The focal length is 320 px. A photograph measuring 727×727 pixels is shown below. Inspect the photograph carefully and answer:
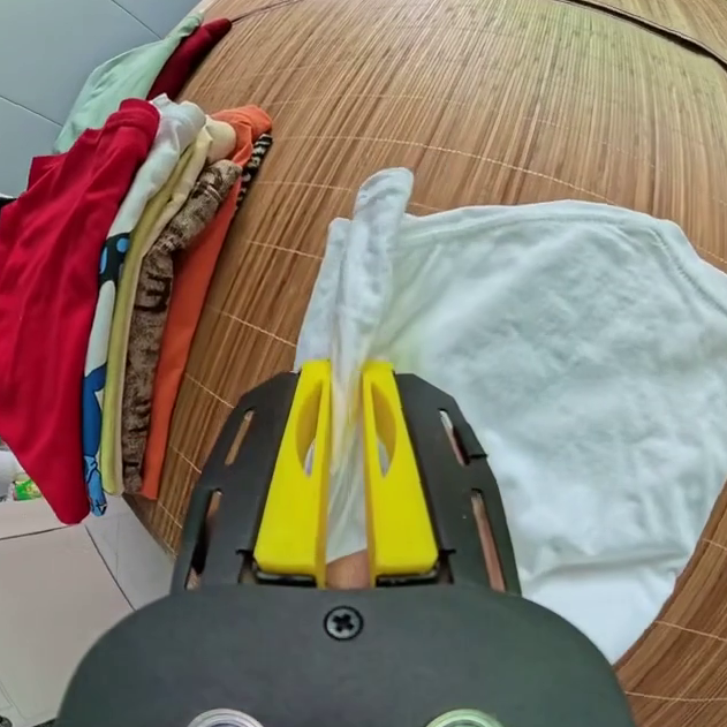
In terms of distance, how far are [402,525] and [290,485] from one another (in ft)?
0.091

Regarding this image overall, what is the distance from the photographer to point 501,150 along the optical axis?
191 millimetres

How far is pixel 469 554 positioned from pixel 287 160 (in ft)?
1.031

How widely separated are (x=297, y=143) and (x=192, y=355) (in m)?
0.217

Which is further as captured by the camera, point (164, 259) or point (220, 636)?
point (164, 259)

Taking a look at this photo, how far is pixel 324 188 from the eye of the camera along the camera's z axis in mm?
237

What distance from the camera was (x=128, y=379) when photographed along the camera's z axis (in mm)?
219

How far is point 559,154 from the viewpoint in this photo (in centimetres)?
17.6

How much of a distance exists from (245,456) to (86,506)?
10.15 inches

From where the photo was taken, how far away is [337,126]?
0.793 feet

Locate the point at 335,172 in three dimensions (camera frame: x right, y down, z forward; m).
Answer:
(-0.021, -0.155, 0.236)

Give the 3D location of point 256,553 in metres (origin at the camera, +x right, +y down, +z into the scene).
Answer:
(-0.022, 0.039, 0.058)

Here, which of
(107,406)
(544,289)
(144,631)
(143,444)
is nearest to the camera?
(144,631)

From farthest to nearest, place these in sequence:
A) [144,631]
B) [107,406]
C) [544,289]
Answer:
[107,406] > [544,289] > [144,631]

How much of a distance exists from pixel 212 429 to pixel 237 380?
1.92 inches

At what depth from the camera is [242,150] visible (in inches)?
9.73

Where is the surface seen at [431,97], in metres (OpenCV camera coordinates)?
(0.058, -0.222, 0.213)

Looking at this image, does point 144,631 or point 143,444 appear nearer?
point 144,631

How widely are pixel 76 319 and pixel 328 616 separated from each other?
0.843 ft

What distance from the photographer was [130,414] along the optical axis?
22.5 cm

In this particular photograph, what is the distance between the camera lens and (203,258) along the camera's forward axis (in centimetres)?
25.4

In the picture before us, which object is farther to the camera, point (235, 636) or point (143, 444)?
point (143, 444)

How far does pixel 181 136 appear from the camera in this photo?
188 millimetres
